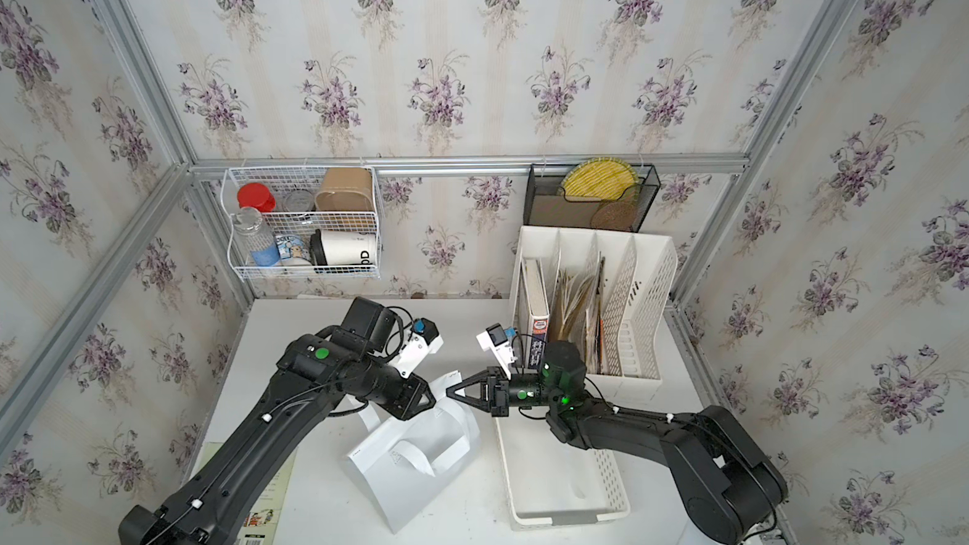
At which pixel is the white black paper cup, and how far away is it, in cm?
(340, 247), 94.1 cm
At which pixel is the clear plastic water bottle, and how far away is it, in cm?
(258, 243), 92.7 cm
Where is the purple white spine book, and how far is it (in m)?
(535, 285), 0.908 m
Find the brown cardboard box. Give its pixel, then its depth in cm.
(345, 188), 88.9 cm
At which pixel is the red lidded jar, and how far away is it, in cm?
(250, 195), 92.8 cm
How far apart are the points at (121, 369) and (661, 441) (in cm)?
87.1
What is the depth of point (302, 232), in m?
0.98
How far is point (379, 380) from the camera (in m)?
0.61
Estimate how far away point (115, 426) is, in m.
0.79
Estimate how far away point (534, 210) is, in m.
0.95
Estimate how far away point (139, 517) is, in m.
0.40
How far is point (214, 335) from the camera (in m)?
1.10
